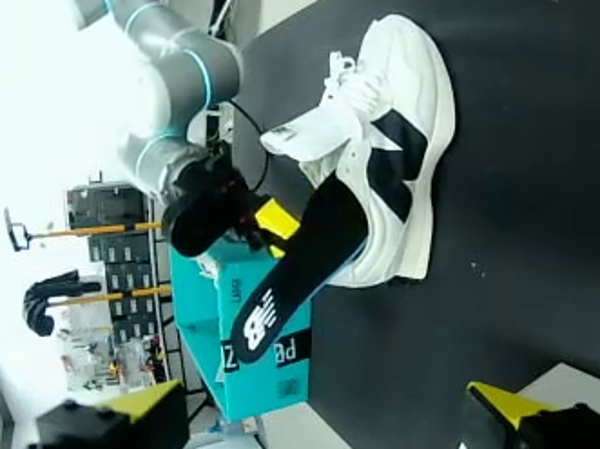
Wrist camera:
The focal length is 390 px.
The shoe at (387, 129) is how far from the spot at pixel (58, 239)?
about 10.9 ft
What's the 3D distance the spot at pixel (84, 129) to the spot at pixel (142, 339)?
about 6.1 ft
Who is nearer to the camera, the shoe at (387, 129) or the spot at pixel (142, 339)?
the shoe at (387, 129)
